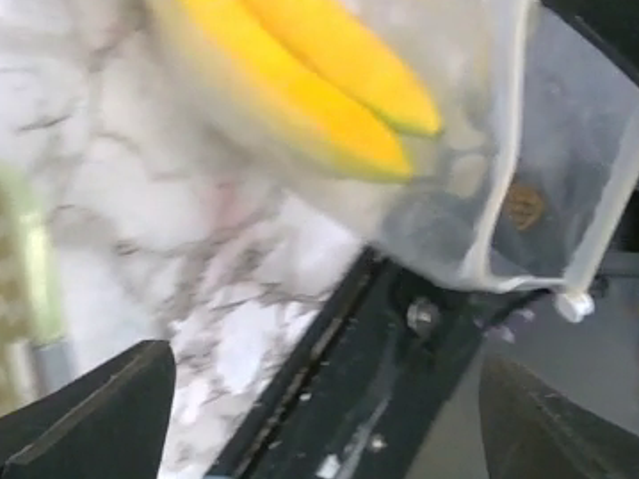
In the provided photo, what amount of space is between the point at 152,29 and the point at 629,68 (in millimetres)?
240

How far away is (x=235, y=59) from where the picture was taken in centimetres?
30.8

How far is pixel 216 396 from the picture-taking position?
39.4 cm

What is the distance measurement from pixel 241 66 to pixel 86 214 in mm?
107

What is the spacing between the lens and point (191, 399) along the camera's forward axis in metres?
0.383

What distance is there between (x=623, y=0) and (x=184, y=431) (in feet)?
0.967

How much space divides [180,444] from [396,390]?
17.7cm

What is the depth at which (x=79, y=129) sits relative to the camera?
34.1cm

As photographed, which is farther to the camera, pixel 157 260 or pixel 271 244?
pixel 271 244

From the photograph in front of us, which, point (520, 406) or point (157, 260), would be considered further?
point (157, 260)

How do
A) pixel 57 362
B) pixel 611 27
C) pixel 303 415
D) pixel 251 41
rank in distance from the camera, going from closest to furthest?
pixel 611 27 → pixel 57 362 → pixel 251 41 → pixel 303 415

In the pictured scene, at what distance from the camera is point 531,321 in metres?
0.616

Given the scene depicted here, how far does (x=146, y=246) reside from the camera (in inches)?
14.36

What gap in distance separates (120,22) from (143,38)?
1.4 centimetres

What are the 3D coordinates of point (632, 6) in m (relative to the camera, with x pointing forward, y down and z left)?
(0.220, -0.074, -0.099)

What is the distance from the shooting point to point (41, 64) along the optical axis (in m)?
0.330

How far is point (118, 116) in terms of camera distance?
1.164ft

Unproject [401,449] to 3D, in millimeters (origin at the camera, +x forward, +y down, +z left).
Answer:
(499, 153, -60)

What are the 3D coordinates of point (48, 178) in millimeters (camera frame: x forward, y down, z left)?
(331, -28, 126)

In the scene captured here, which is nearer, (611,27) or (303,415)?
(611,27)

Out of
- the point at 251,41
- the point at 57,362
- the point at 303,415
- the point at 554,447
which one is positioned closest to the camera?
the point at 554,447

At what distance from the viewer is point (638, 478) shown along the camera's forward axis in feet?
0.252
